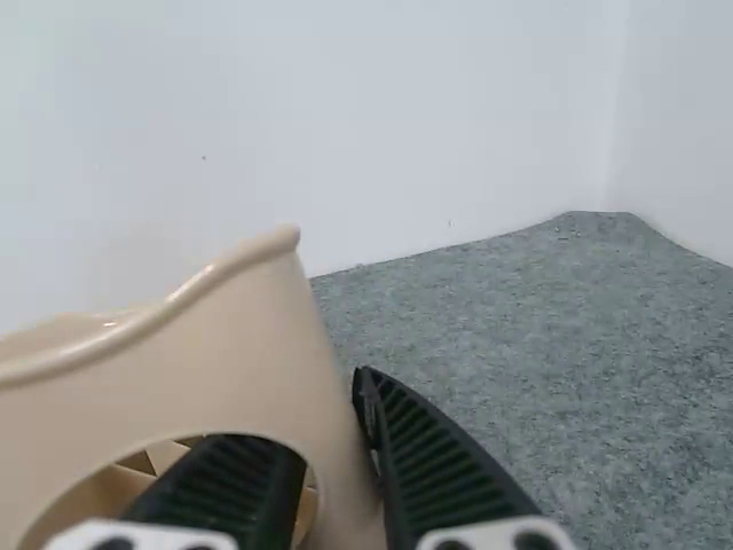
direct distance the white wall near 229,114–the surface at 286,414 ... 36.3 centimetres
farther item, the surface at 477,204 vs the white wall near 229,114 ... The surface at 477,204
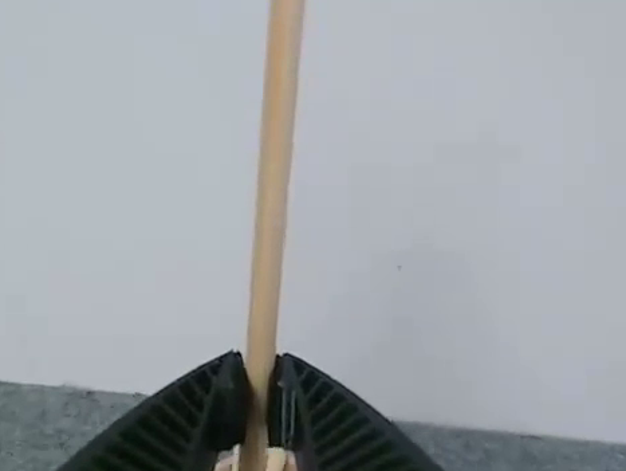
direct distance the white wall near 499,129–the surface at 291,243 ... 13.4 centimetres
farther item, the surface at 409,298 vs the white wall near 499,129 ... The surface at 409,298
